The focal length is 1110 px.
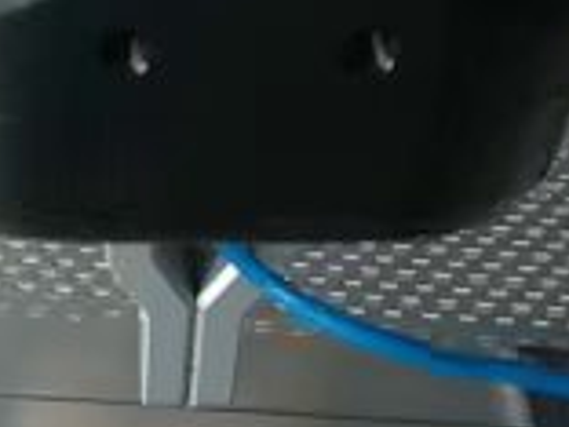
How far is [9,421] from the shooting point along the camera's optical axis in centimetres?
51.6

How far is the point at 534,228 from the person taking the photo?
26.88 inches

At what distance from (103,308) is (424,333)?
0.564ft

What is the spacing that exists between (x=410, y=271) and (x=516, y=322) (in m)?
0.062

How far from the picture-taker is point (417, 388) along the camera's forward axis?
57.9cm

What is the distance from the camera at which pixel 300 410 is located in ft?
1.822

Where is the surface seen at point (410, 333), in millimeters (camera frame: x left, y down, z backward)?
(-67, 65, -606)

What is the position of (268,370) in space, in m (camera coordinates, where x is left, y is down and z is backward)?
(0.008, 0.080, -0.570)

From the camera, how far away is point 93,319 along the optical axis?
1.880 ft

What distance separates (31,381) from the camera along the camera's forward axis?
1.761ft

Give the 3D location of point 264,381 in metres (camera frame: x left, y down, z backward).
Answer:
(0.009, 0.085, -0.565)

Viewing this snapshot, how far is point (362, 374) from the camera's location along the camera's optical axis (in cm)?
57.9

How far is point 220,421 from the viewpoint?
1.774 ft

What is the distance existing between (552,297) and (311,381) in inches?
6.15

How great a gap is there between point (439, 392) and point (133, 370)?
0.157 m

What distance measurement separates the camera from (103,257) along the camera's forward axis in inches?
23.94
